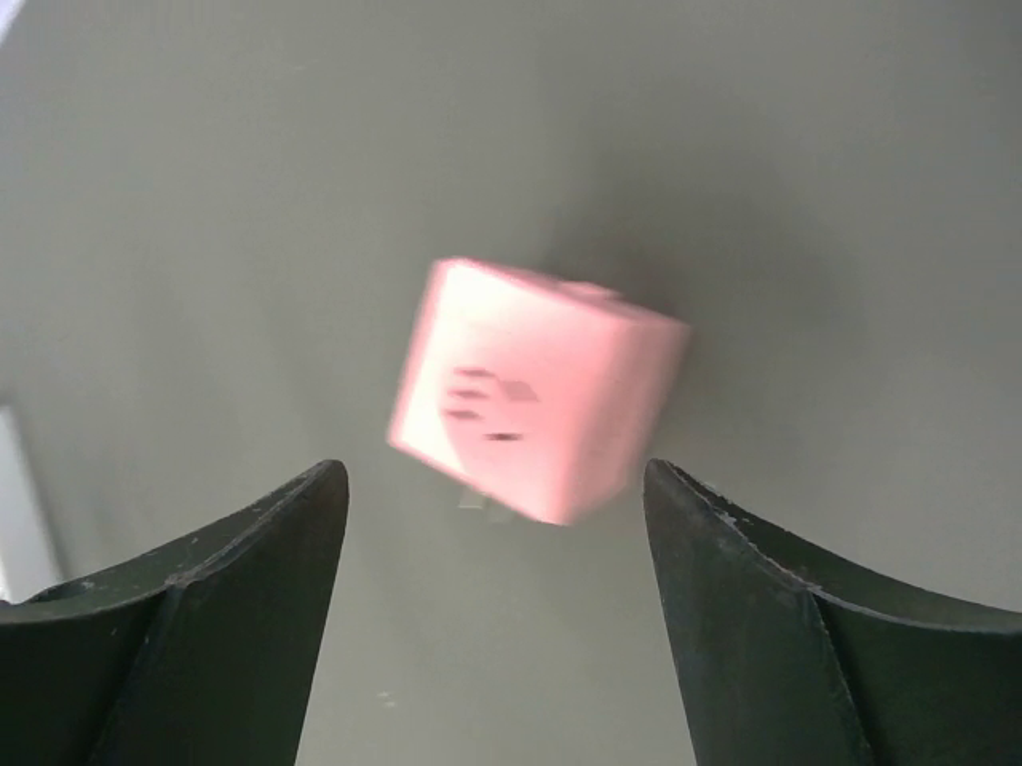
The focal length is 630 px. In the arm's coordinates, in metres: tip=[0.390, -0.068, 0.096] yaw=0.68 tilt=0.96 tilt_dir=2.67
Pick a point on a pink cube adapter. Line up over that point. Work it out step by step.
Pink cube adapter: at (535, 391)
Going straight down, the gripper lands at: (537, 461)
Offset right in the picture ≈ 0.000 m
Offset up in the picture ≈ 0.019 m
Picture right, in the arm's axes = (cos(yaw), sin(yaw)) = (cos(0.68), sin(0.68)) = (0.778, 0.629)
Picture up, in the arm's axes = (-sin(yaw), cos(yaw)) = (-0.629, 0.778)
Move = offset right × picture right + offset up × picture up = 0.000 × (0.778, 0.629) + 0.019 × (-0.629, 0.778) = (-0.012, 0.015) m
New position = tip + move = (0.390, -0.068) + (-0.012, 0.015) = (0.378, -0.053) m
Length of the move = √((-0.012)² + 0.015²) = 0.019 m
Lined up to begin with (within 0.02 m)? 0.019 < 0.02, so yes
